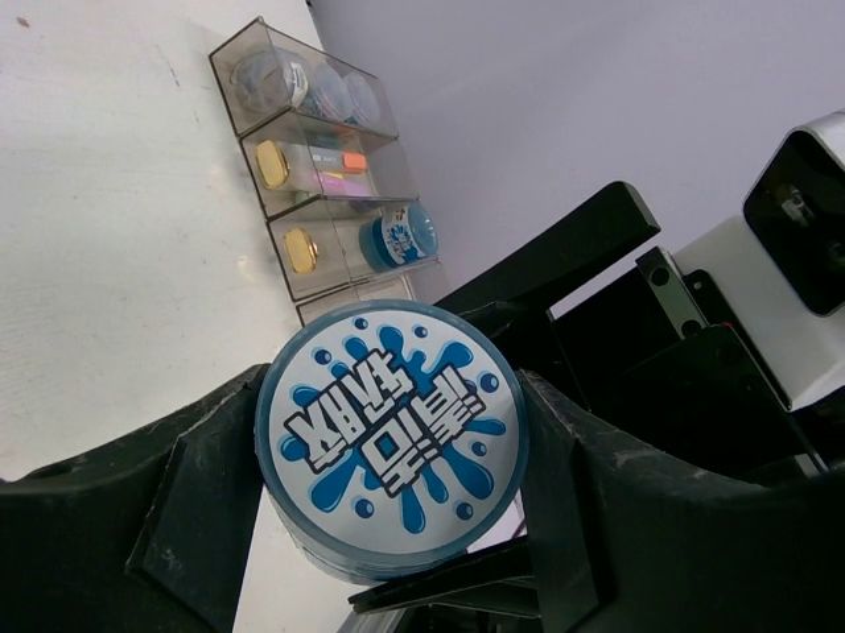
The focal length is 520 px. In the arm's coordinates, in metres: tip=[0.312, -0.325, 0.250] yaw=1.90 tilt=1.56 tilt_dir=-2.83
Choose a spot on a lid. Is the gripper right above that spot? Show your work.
Lid: pixel (391, 442)
Where the gripper would land: left of the picture
Error right in the picture ≈ -0.016 m (as if seen from straight overhead; perspective puts the point's pixel right of the landing spot)
Error up in the picture ≈ -0.028 m
Picture right, in the arm's axes = (cos(yaw), sin(yaw)) = (cos(1.90), sin(1.90)) = (-0.323, 0.946)
Picture up, in the arm's axes = (-sin(yaw), cos(yaw)) = (-0.946, -0.323)
Move = error right × picture right + error up × picture up = -0.016 × (-0.323, 0.946) + (-0.028) × (-0.946, -0.323) = (0.032, -0.006) m
New position = tip + move = (0.312, -0.325) + (0.032, -0.006) = (0.344, -0.331) m
Length of the move = √(0.032² + (-0.006)²) = 0.033 m
Lined up (within 0.02 m)? 0.033 ≥ 0.02, so no
